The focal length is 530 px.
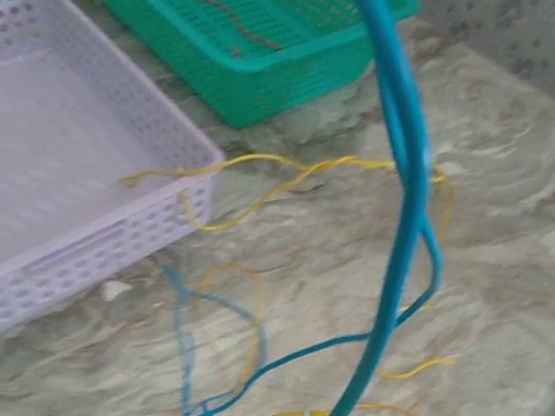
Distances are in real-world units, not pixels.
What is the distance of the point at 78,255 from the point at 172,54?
0.287 meters

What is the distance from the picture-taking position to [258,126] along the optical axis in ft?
1.877

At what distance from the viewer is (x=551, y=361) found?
420 millimetres

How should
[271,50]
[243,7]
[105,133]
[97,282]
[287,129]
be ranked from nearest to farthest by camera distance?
[97,282]
[105,133]
[287,129]
[271,50]
[243,7]

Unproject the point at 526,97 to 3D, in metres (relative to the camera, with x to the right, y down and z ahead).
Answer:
(0.321, -0.142, 0.674)

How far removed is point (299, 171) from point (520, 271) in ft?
0.766

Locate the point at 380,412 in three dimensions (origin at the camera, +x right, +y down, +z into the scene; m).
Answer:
(0.076, 0.151, 0.376)

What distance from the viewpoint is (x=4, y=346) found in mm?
380

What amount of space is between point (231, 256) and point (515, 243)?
277 millimetres

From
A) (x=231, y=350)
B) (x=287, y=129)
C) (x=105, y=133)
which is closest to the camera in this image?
(x=231, y=350)

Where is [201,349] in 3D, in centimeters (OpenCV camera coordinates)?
(-5.7, 10.8, 39.6)

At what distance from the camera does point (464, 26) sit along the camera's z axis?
81.1 centimetres

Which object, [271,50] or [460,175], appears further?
[271,50]

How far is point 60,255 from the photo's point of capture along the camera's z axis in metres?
0.352

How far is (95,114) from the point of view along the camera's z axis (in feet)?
1.803

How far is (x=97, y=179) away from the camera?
494mm

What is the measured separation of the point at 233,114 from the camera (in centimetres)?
54.4

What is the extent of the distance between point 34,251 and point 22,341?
88 millimetres

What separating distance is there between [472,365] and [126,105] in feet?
1.280

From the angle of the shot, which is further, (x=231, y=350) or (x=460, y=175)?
(x=460, y=175)

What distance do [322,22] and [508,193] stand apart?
318 millimetres

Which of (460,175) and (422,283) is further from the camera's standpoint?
(460,175)

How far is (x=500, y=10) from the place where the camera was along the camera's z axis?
759 mm
